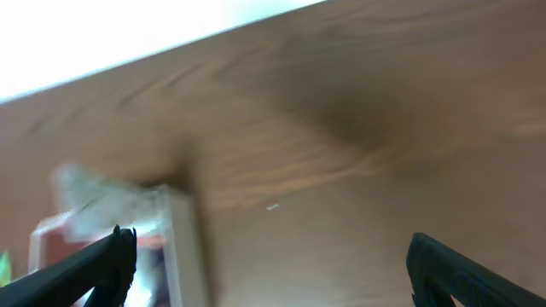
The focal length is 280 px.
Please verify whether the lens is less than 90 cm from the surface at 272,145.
Yes.

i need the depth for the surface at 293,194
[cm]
42.7

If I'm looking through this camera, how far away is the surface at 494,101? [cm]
41.7

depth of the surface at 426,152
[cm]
41.1

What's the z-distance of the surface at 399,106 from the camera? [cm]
44.1

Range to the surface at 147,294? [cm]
40.1

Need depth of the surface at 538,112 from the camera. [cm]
40.0

